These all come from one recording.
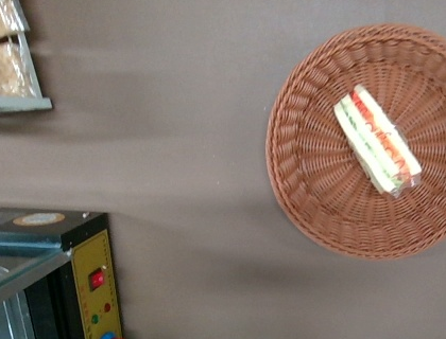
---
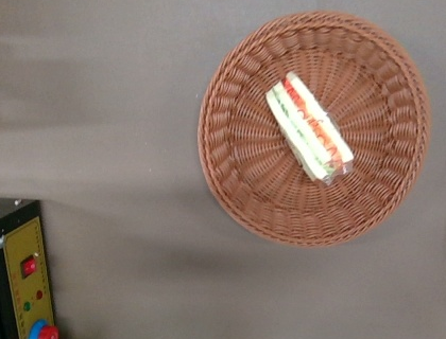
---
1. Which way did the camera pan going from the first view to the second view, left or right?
Right.
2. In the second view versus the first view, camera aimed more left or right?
Right.
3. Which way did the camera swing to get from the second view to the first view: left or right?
Left.
